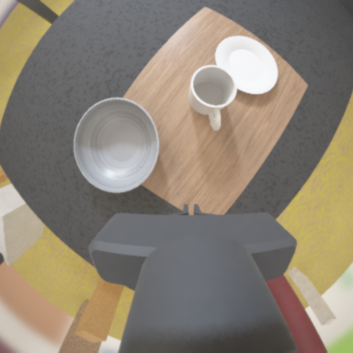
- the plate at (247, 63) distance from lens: 27.0 cm
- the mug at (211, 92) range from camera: 29.3 cm
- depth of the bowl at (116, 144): 32.7 cm
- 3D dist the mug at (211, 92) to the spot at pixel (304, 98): 26.5 cm
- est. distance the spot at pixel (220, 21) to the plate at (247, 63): 14.1 cm
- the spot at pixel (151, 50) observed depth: 27.5 cm
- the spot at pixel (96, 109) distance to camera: 27.2 cm
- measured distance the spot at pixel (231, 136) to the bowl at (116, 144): 25.4 cm
